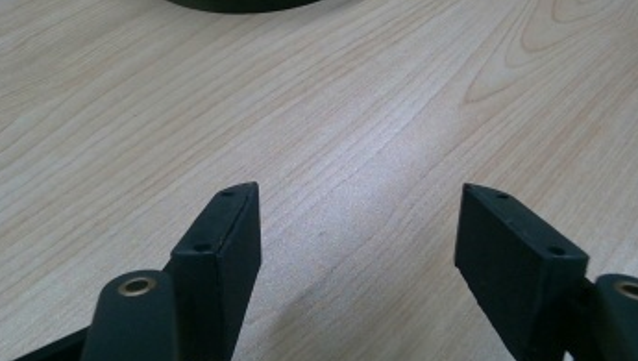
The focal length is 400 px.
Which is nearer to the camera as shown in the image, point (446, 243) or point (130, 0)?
point (446, 243)

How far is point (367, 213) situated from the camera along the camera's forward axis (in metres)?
0.139

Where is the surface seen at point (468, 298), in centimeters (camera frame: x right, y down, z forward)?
(4.6, 3.6, 12.1)

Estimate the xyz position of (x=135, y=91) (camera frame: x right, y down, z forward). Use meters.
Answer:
(-0.080, -0.039, 0.176)

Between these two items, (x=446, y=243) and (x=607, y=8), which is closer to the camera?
(x=446, y=243)

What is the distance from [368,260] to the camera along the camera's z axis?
129 mm

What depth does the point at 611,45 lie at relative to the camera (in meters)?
0.185

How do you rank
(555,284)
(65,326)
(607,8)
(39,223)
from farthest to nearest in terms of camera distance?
(607,8), (39,223), (65,326), (555,284)

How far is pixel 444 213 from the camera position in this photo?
138mm

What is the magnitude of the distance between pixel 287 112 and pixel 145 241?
0.243 feet

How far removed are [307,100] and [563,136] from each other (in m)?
0.102

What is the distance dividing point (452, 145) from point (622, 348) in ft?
0.356

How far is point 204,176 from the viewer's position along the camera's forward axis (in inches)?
5.88

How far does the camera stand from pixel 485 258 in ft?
0.282

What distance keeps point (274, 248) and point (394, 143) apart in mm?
62

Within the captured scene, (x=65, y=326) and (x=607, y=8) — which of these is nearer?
(x=65, y=326)

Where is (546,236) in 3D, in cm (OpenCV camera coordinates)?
(4.2, 1.0, 7.3)

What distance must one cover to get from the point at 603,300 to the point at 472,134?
4.10 inches

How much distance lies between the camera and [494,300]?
0.271 feet

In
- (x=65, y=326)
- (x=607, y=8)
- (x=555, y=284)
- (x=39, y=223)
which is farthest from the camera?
(x=607, y=8)

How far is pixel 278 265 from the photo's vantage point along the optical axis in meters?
0.129

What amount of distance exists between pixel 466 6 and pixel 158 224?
0.180 metres

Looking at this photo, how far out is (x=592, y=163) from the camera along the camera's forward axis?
14.8 centimetres
